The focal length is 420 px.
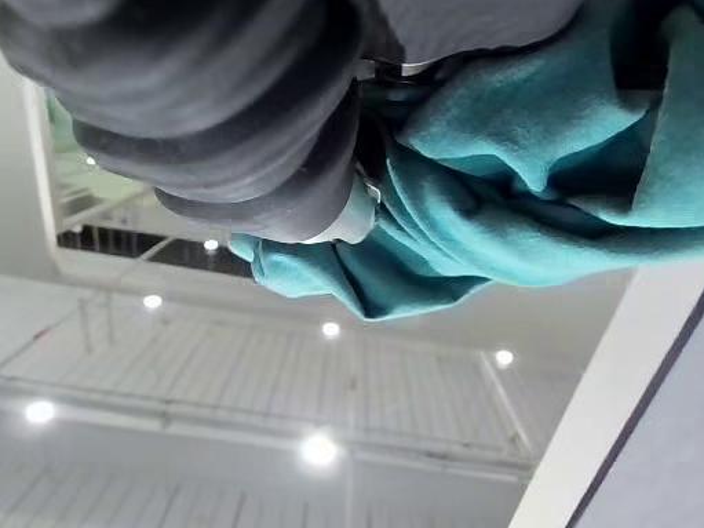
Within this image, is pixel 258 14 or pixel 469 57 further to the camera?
pixel 469 57

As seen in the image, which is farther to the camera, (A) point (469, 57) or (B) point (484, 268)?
(B) point (484, 268)

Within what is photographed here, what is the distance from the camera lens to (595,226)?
0.274 ft

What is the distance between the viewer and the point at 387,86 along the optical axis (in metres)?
0.11

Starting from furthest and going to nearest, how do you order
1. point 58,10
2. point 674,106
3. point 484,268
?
1. point 484,268
2. point 674,106
3. point 58,10

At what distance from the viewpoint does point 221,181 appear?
6.5 centimetres

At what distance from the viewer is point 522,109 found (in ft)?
0.27

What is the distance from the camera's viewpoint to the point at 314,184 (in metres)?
0.08

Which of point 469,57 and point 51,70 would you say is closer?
point 51,70

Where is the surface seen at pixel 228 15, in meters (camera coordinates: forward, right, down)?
(0.046, -0.013, -0.027)

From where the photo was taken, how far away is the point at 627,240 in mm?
81

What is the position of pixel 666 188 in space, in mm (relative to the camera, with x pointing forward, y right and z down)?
(72, 52, -12)

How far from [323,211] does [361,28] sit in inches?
1.43

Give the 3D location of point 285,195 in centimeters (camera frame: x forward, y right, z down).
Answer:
(8.2, -1.3, -1.4)

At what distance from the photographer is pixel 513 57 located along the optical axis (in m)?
0.08

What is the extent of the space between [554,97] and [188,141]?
0.218 ft

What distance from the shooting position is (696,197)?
7.0 centimetres

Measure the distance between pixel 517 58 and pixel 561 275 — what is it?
0.159ft

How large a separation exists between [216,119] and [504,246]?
2.70 inches

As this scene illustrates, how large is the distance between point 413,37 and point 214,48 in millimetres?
43

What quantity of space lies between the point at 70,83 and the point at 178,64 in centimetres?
1.4

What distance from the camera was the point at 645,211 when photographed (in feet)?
0.25

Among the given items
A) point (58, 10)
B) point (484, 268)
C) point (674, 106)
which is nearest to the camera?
point (58, 10)
